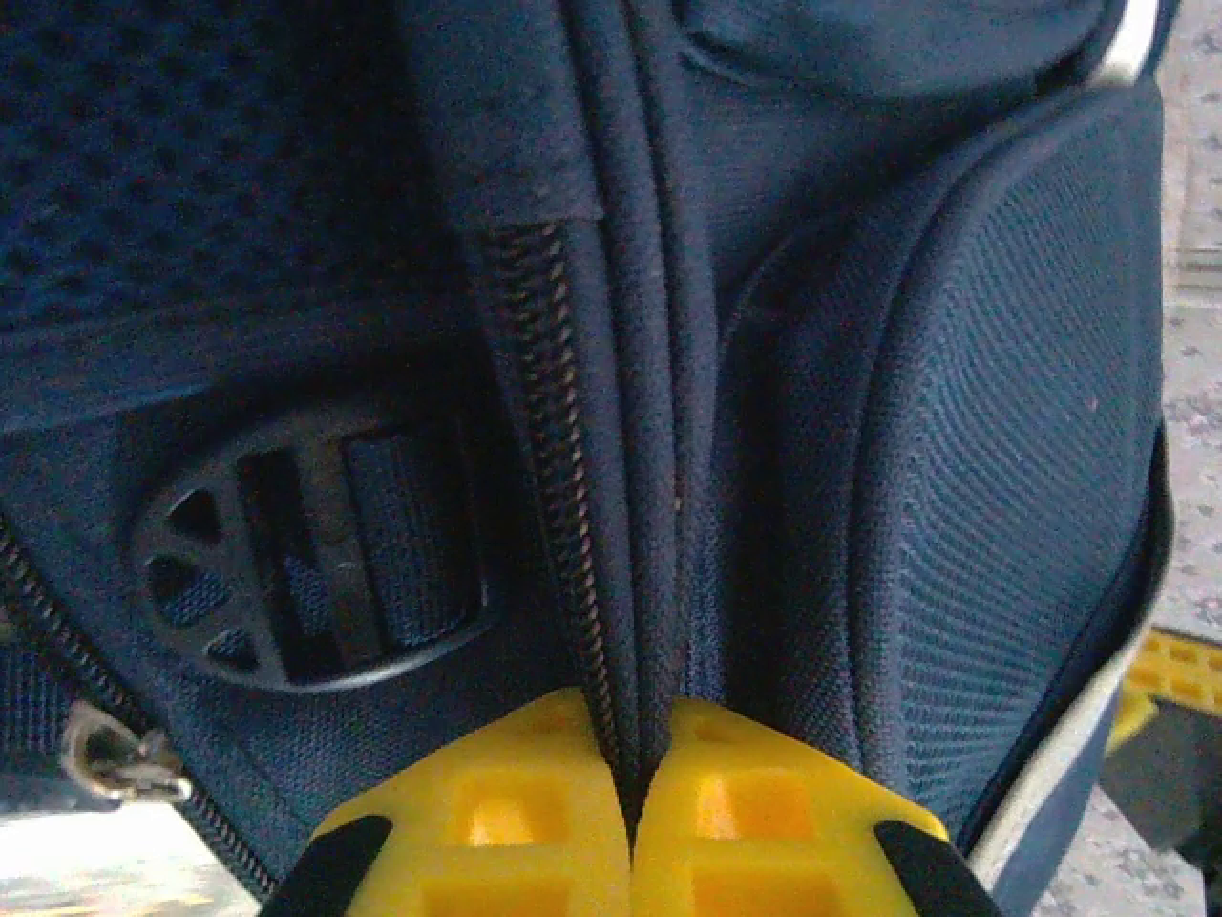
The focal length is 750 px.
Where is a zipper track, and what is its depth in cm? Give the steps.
Position in the image: (527, 256)
Endpoints: (521, 227), (620, 780)
Size in the image = √((620 - 521)² + (780 - 227)²) = 562 px
Actual size ≈ 5.2 cm
Depth = focal length · actual size / size in the image = 750 · 5.2 / 562 = 6.9 cm
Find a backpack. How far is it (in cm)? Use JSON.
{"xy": [655, 488], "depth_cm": 7.3}
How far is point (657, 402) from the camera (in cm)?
7.2
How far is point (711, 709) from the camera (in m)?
0.08
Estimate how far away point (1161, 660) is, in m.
0.22
